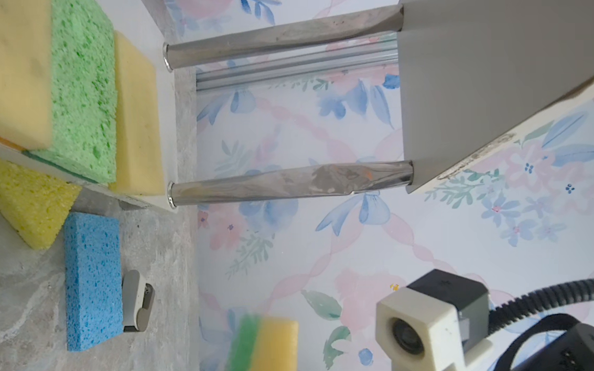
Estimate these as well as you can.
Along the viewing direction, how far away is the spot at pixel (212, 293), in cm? 74.5 centimetres
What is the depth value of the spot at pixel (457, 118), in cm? 29.4 centimetres
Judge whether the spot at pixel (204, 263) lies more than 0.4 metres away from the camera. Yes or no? yes
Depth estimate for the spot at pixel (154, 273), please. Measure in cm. 48.0 centimetres
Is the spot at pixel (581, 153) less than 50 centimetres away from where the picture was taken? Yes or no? no
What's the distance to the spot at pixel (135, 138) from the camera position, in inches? 11.0 inches
